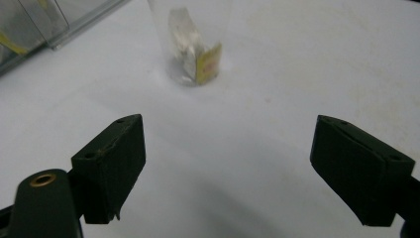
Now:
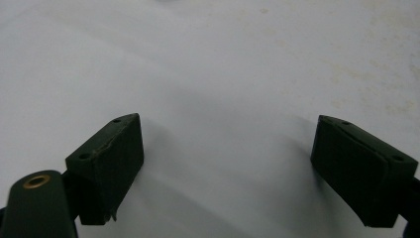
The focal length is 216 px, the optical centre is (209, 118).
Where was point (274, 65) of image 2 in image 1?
[276, 153]
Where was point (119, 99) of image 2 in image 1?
[147, 180]
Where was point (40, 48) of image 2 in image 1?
[83, 128]
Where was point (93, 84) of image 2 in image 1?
hidden
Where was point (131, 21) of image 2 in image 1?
[158, 105]
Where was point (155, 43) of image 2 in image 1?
[177, 127]
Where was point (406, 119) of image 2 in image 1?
hidden
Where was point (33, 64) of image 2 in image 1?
[77, 143]
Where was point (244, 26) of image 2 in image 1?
[251, 114]
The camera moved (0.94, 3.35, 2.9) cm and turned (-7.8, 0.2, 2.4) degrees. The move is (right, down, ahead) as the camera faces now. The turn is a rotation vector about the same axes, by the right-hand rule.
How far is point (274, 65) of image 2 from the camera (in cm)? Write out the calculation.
Match in image 1: (276, 153)
Lens distortion: small
With the camera's turn undone = (276, 153) rotated by (7.8, -0.2, -2.4) degrees = (275, 121)
Disparity in y = 121 − 65 = 56 px
Pixels from centre = 121 − 118 = 3 px
Depth = (focal length × move down − pixels from centre × move ahead) ÷ disparity = (216 × 3.35 − 3 × 2.9) ÷ 56 = (723.6 − 8.7) ÷ 56 = 714.9 ÷ 56 = 12.8 cm
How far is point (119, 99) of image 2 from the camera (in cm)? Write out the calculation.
Match in image 1: (147, 180)
Lens distortion: small
With the camera's turn undone = (147, 180) rotated by (7.8, -0.2, -2.4) degrees = (150, 152)
Disparity in y = 152 − 99 = 53 px
Pixels from centre = 152 − 118 = 34 px
Depth = (focal length × move down − pixels from centre × move ahead) ÷ disparity = (216 × 3.35 − 34 × 2.9) ÷ 53 = (723.6 − 98.6) ÷ 53 = 625 ÷ 53 = 11.8 cm
